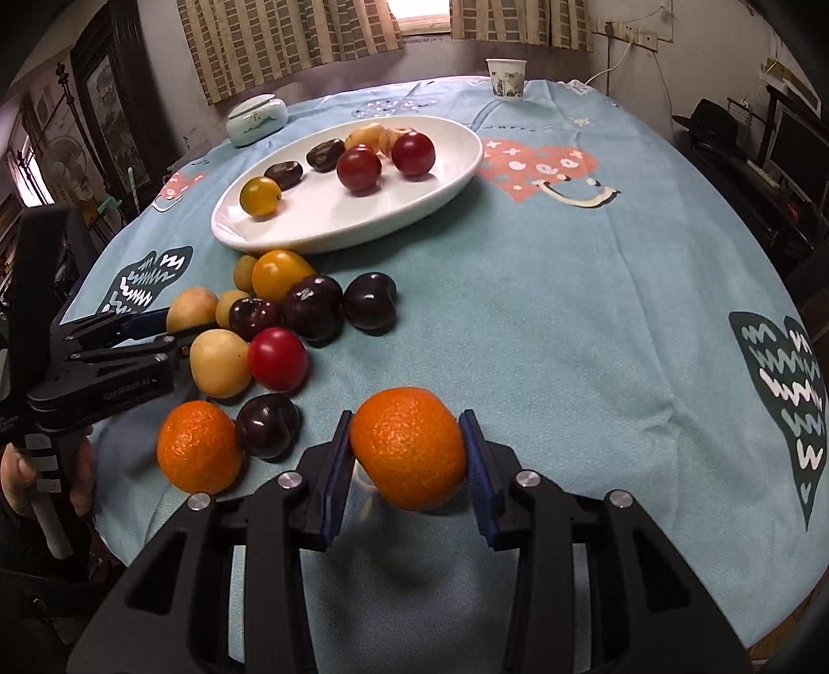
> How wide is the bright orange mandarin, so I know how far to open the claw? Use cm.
3.3 cm
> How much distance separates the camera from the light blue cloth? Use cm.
15.4 cm
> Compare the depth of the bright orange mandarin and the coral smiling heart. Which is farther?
the coral smiling heart
